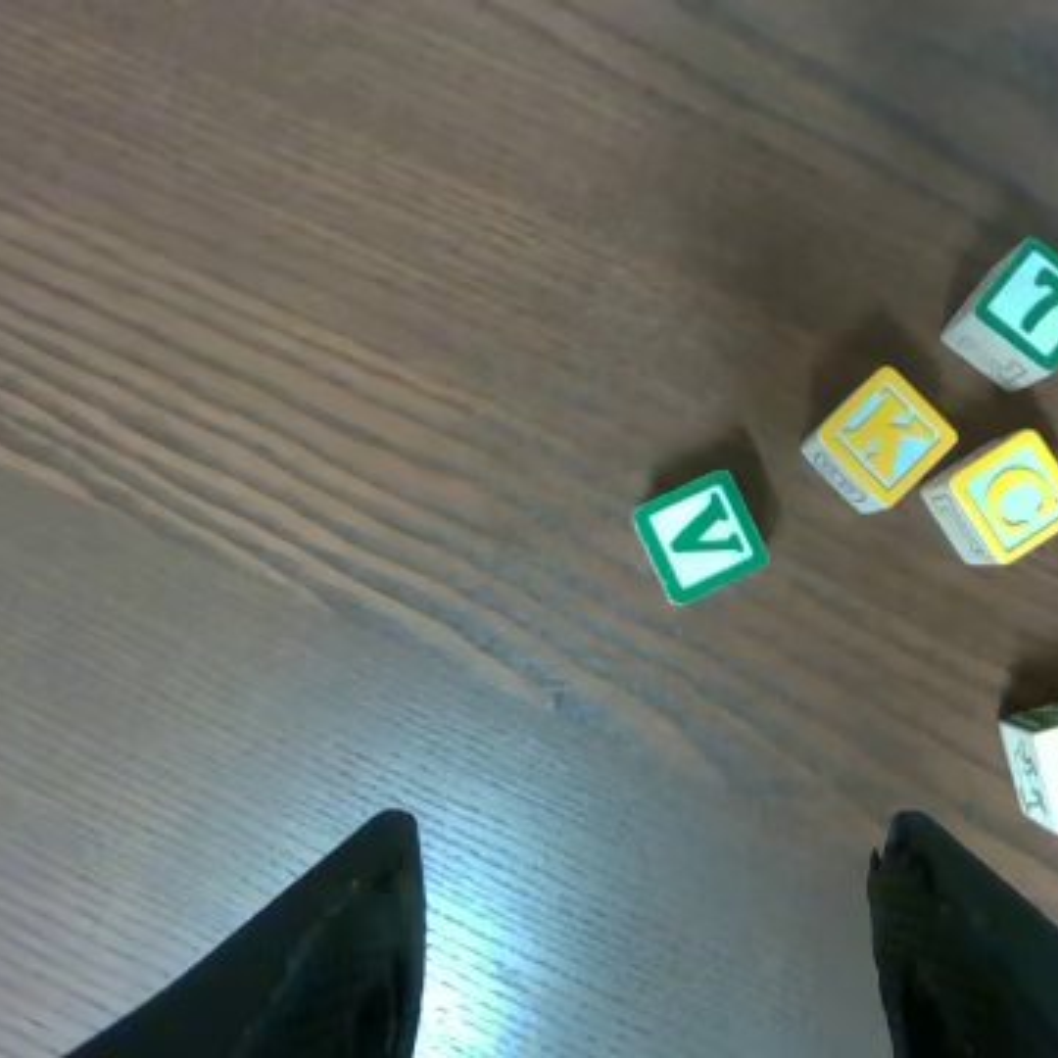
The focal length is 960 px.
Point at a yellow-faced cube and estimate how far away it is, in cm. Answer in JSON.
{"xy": [1003, 501], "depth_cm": 27.1}
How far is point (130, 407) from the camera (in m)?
0.302
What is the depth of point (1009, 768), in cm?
29.7
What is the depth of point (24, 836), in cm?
29.4
